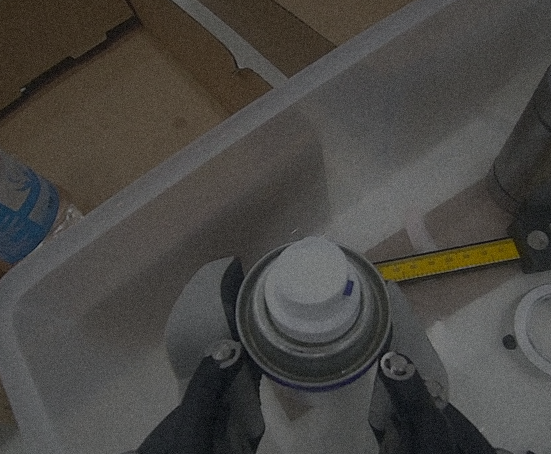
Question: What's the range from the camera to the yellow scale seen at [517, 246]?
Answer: 16.2 centimetres

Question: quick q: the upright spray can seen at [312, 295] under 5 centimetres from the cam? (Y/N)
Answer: N

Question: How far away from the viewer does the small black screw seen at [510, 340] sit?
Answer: 14.6 centimetres

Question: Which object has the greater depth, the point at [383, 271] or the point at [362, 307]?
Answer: the point at [383, 271]

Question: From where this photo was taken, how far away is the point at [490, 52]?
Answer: 18.0 centimetres

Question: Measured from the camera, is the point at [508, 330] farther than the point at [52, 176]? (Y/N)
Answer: N

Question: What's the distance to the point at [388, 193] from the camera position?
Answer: 20.7 centimetres

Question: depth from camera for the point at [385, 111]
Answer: 16.3 centimetres

